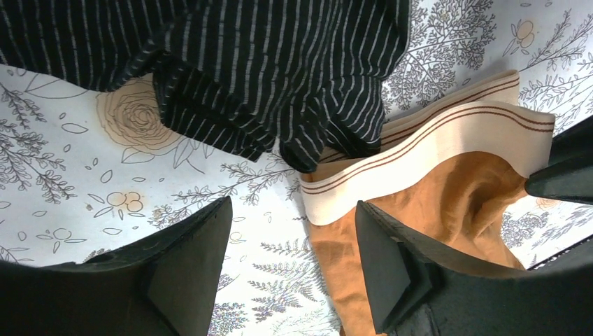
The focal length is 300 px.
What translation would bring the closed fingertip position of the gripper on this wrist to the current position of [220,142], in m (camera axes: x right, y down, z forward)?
(-0.037, -0.033, 0.004)

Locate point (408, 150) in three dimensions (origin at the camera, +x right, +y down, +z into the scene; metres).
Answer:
(0.062, -0.011, 0.168)

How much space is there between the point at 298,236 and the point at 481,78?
15.4 centimetres

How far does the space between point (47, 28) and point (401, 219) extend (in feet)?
0.659

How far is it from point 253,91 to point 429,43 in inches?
4.53

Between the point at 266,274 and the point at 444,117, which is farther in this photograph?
the point at 266,274

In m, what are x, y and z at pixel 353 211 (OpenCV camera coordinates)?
(0.034, 0.024, 0.183)

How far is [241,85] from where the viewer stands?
0.306ft

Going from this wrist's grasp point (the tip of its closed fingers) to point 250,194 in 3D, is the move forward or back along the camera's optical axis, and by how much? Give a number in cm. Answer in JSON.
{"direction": "forward", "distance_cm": 3.2}

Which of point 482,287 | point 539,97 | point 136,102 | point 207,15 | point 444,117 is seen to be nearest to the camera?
point 482,287

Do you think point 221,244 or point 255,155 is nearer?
point 221,244

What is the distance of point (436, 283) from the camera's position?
65mm

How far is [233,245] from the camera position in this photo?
0.651ft

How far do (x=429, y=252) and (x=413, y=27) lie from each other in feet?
0.400

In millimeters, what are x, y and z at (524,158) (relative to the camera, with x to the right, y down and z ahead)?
(119, -7, 157)

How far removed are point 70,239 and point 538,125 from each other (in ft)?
0.827

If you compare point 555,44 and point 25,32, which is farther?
point 555,44

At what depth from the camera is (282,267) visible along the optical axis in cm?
22.2

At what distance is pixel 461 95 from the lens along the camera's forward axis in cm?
17.8

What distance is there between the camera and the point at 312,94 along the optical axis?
118mm

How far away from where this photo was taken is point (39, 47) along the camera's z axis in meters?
0.108

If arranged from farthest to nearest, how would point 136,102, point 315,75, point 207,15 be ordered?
point 136,102
point 315,75
point 207,15

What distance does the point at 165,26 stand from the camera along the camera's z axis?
0.087 meters

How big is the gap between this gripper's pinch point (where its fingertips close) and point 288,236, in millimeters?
63

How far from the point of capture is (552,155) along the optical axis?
0.494ft

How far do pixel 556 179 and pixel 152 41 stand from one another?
0.593ft

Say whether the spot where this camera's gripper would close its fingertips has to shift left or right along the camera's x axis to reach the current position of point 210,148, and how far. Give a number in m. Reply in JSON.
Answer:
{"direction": "left", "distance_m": 0.044}
